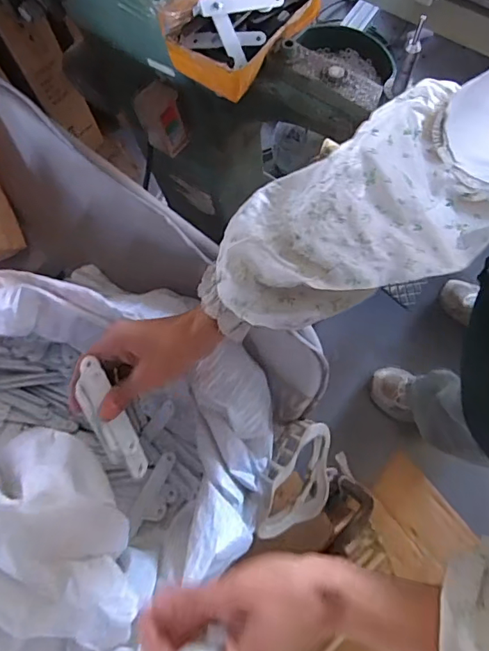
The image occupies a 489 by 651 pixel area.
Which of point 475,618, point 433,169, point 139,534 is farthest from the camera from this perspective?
point 139,534

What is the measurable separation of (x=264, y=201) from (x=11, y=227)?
37.6 cm

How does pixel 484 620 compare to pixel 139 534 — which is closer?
pixel 484 620

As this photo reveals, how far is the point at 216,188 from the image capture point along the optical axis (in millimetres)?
937

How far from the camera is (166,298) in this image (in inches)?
21.60

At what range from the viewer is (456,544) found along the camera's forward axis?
1.13 metres

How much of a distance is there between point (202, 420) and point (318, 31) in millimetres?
504

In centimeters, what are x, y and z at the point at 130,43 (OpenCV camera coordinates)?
(-15.2, -36.8, 55.0)

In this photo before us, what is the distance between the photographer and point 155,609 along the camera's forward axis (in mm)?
405

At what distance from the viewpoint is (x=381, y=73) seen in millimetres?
573

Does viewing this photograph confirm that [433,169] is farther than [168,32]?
No

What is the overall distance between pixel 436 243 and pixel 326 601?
0.25 m

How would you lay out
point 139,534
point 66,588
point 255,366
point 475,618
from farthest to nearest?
1. point 139,534
2. point 255,366
3. point 66,588
4. point 475,618

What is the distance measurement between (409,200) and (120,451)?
0.35 meters

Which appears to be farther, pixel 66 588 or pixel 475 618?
pixel 66 588

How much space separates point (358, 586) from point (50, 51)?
1.19 m

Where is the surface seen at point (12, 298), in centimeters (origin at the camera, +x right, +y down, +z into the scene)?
(-22.9, -4.5, 52.9)

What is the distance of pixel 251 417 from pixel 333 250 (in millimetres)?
209

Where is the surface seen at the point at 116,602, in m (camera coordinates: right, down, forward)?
(-0.086, 0.180, 0.455)

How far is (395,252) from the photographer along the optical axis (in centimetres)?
38.1

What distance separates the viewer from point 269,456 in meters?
0.55

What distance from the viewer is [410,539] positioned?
1164 mm

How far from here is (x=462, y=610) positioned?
14.24 inches
